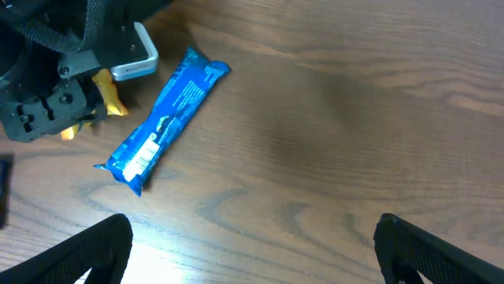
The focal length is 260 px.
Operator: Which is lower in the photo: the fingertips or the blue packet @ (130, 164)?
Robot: the fingertips
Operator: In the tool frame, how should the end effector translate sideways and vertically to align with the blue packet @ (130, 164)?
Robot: 127 mm left, 63 mm down
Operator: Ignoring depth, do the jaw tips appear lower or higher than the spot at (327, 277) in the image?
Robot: higher
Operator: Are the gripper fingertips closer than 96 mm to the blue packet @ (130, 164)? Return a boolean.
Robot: false
